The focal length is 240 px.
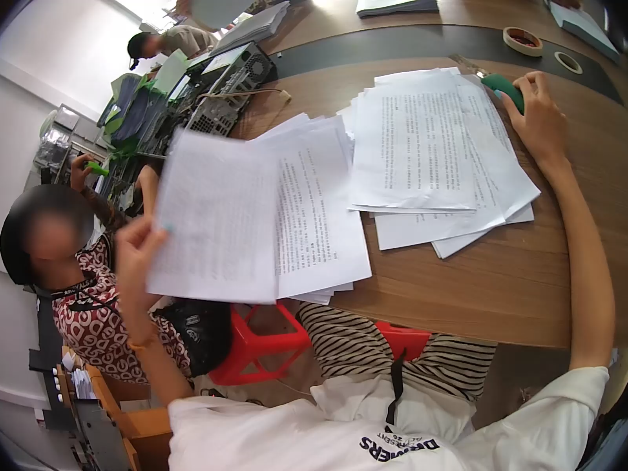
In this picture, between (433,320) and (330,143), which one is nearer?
(433,320)

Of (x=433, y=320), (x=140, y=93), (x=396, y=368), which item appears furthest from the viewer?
(x=140, y=93)

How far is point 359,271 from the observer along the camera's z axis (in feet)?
0.817

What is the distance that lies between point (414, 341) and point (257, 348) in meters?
0.491

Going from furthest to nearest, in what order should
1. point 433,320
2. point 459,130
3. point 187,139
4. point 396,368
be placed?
point 396,368
point 187,139
point 459,130
point 433,320

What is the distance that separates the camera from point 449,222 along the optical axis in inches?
9.26

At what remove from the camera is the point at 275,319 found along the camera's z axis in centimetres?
111.9

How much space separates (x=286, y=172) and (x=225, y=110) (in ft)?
0.880

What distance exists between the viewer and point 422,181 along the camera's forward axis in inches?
10.25

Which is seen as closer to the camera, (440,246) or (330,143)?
(440,246)

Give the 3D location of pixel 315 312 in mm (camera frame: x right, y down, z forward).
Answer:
(3, 179, 548)

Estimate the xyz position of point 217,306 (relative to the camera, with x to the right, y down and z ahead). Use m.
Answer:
(-0.267, 0.197, 0.615)

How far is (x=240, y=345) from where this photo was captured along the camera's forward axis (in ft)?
2.223

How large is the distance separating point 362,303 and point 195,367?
1.954 ft

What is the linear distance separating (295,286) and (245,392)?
1.188 m

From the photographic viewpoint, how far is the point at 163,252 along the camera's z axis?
0.751 feet

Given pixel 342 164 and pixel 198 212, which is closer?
pixel 198 212

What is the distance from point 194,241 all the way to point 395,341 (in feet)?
1.503

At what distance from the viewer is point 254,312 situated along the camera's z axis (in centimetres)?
114.0

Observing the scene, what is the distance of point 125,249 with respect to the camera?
0.667 ft

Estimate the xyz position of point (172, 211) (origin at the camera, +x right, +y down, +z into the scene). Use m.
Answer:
(-0.166, -0.028, 0.248)

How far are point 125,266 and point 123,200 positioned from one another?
20.67 inches

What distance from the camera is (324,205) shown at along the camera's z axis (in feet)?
1.001
